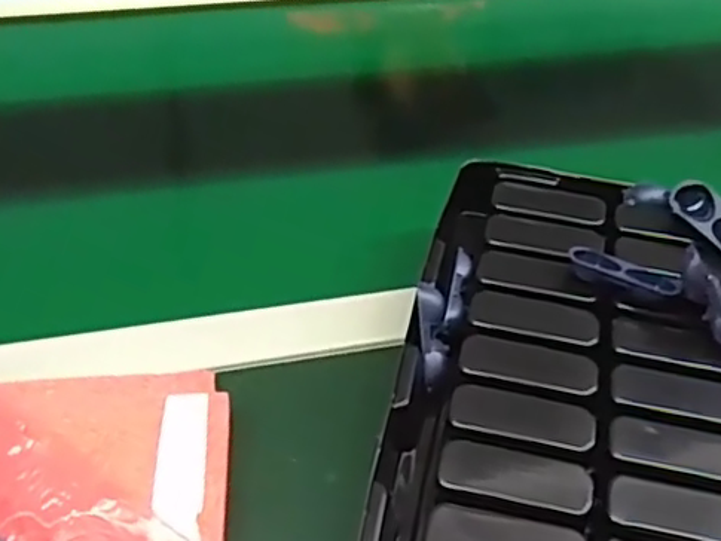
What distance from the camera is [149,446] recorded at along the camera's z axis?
1.319ft

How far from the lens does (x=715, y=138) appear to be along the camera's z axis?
64.9 cm

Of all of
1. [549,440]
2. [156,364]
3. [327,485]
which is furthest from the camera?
[156,364]

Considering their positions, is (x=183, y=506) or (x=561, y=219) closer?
(x=183, y=506)

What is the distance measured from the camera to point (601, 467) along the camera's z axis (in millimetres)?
354

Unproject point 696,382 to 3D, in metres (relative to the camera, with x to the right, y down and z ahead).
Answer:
(0.160, 0.053, 0.389)

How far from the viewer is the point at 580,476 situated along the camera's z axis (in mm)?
352

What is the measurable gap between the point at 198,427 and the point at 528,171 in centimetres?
25.3

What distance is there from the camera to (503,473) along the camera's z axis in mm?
354

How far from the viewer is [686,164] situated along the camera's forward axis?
66.3cm

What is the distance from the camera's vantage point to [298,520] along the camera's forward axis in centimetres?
39.1

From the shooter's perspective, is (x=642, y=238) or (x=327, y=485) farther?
(x=642, y=238)

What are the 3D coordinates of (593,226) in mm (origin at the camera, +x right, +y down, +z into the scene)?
(133, -25, 470)

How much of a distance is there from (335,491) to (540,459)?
10.8cm

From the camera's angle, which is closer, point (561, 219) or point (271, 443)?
point (271, 443)

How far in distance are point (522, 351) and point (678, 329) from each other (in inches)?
3.49

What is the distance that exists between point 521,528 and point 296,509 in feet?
0.374

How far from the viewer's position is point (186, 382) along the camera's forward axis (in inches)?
17.49

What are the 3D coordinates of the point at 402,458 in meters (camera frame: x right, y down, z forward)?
(0.020, 0.092, 0.403)

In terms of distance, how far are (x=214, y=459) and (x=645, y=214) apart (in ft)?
0.911

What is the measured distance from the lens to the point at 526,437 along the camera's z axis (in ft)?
1.206

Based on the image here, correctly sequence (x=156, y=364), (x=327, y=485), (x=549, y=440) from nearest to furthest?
(x=549, y=440), (x=327, y=485), (x=156, y=364)

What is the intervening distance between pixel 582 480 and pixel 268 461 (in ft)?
0.506
